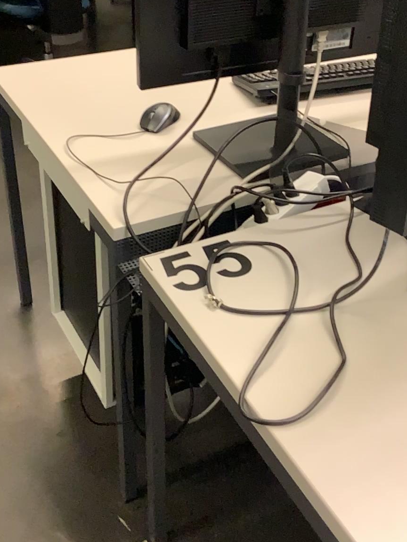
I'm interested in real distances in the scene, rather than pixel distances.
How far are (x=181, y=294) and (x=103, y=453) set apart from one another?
81cm

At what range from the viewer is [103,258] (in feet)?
4.99

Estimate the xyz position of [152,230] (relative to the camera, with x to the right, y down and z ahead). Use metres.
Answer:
(-0.09, -0.07, 1.32)

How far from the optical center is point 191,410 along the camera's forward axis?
1641 millimetres

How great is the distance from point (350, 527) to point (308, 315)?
354mm

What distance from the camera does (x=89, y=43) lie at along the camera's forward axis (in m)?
3.22

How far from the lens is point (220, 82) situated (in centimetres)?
182

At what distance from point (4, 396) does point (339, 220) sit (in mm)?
1060

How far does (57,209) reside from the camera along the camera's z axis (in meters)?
1.71

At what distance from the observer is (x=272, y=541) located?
1646 mm

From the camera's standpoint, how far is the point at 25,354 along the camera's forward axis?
2091 millimetres

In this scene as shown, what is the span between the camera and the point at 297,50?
137cm

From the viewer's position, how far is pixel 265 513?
1.70 metres

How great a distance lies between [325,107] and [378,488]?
3.49 ft

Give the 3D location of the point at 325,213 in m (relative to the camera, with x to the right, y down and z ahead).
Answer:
(0.22, -0.10, 1.35)

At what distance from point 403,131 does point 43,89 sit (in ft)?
3.45

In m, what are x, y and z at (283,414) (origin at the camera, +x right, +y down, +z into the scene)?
(0.10, 0.18, 0.96)
